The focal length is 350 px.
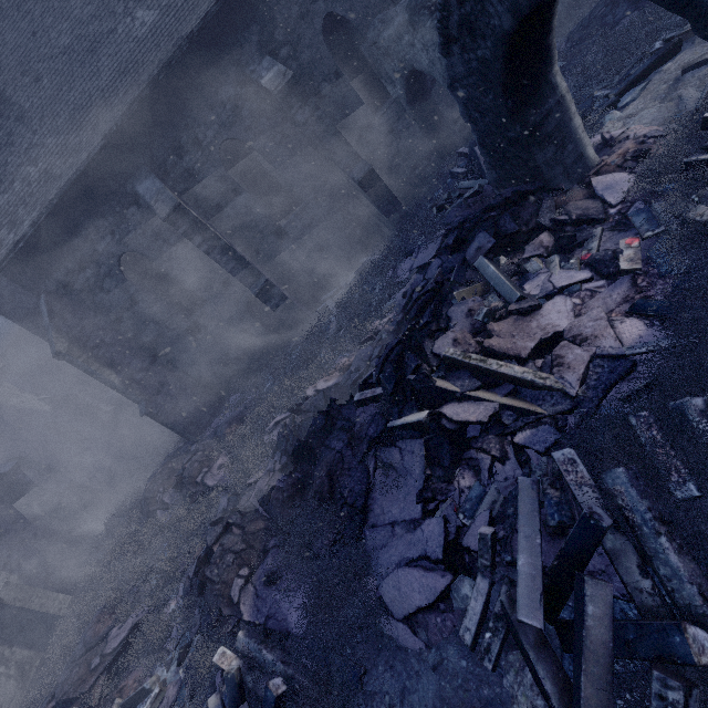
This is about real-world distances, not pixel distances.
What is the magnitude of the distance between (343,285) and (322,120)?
4487 mm

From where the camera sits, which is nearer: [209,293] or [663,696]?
[663,696]

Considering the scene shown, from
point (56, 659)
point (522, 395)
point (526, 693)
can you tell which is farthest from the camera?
point (56, 659)

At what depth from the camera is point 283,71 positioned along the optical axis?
8.93 m

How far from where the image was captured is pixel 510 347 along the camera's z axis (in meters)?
4.73

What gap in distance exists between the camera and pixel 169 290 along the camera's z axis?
1117cm

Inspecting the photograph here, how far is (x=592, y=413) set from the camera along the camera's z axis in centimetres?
366

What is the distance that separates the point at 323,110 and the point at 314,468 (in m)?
9.94

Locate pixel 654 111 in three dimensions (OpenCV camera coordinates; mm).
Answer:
(5187, -4193, 6113)

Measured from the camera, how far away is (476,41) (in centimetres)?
491

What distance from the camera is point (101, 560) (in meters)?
11.7

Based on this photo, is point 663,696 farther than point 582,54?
No

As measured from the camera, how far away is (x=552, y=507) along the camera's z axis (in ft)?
10.6

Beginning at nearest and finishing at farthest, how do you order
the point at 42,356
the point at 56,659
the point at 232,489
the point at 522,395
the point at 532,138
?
1. the point at 522,395
2. the point at 532,138
3. the point at 232,489
4. the point at 56,659
5. the point at 42,356

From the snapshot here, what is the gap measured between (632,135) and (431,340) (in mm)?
4901

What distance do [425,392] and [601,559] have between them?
2616 mm

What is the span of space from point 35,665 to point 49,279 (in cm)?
1124

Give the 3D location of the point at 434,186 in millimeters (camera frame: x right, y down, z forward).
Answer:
(2674, -5589, 11805)

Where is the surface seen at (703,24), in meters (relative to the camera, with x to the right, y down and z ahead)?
(2.82, -2.66, 2.86)

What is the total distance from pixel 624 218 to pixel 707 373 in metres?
3.06

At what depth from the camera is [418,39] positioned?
7816 mm

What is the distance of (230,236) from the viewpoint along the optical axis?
10.8 meters

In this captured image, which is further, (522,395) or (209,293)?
(209,293)
